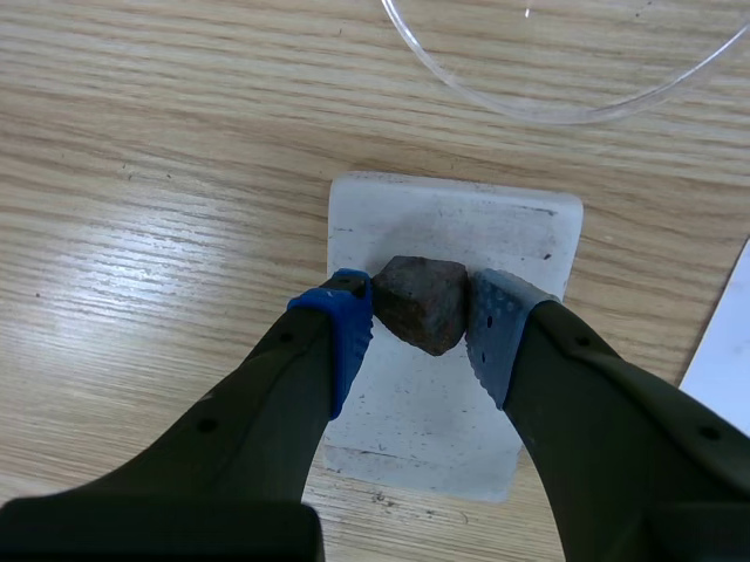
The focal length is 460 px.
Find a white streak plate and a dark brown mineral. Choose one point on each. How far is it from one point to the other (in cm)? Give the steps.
White streak plate: at (445, 246), depth ≈ 11.7 cm
Dark brown mineral: at (421, 302), depth ≈ 12.7 cm
Difference across the image ≈ 1.5 cm
Depth difference = 12.7 − 11.7 = 1.0 cm
Total distance = √(difference across the image² + depth difference²) = √(1.5² + 1.0²) = 1.8 cm
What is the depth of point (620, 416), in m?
0.081
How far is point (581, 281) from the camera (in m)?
0.128
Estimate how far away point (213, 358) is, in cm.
16.1
